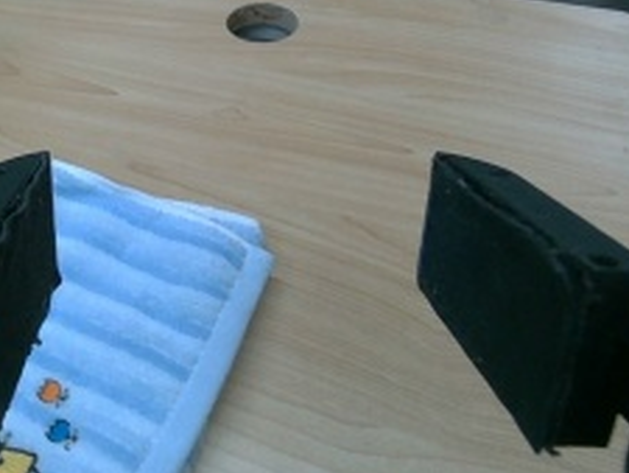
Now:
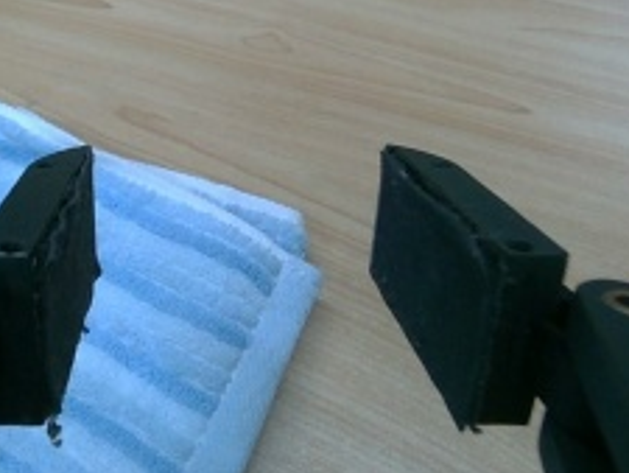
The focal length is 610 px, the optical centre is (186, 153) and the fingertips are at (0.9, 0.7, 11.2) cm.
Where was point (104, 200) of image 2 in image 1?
[126, 217]
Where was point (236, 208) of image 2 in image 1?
[216, 219]
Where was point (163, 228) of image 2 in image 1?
[171, 233]
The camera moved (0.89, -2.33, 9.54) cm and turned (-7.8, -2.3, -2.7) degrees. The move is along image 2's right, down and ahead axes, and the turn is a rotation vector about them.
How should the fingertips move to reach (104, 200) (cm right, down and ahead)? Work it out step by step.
Match in image 1: (126, 217)
Lens distortion: small
Without the rotation = (126, 217) rotated by (7.8, 2.3, 2.7) degrees = (150, 131)
Shift in y = 131 - 200 = -69 px
Pixels from centre = 131 - 153 = -22 px
Depth = (focal length × move down - pixels from centre × move ahead) / shift = (610 × (-2.33) - (-22) × 9.54) / (-69) = (-1421.3 - (-209.88)) / (-69) = -1211.42 / (-69) = 17.6 cm
Right of the camera = (x - centre x) × depth / focal length = (104 - 186) × 17.6 / 610 = -2.4 cm
Down from the camera = (y - centre y) × depth / focal length = (200 - 153) × 17.6 / 610 = 1.4 cm
From the fingertips = (right, down, depth) - fingertips = (-2.4, 1.4, 17.6) - (0.9, 0.7, 11.2) = (-3.3, 0.7, 6.4) cm
Would closing now pinch that exact spot? no
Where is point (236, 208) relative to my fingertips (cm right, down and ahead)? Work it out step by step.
Match in image 1: (216, 219)
Lens distortion: small
Without the rotation = (216, 219) rotated by (7.8, 2.3, 2.7) degrees = (239, 138)
Shift in y = 138 - 208 = -70 px
Pixels from centre = 138 - 153 = -15 px
Depth = (focal length × move down - pixels from centre × move ahead) / shift = (610 × (-2.33) - (-15) × 9.54) / (-70) = (-1421.3 - (-143.1)) / (-70) = -1278.2 / (-70) = 18.3 cm
Right of the camera = (x - centre x) × depth / focal length = (236 - 186) × 18.3 / 610 = 1.5 cm
Down from the camera = (y - centre y) × depth / focal length = (208 - 153) × 18.3 / 610 = 1.6 cm
From the fingertips = (right, down, depth) - fingertips = (1.5, 1.6, 18.3) - (0.9, 0.7, 11.2) = (0.6, 0.9, 7.1) cm
Would closing now pinch that exact spot? no
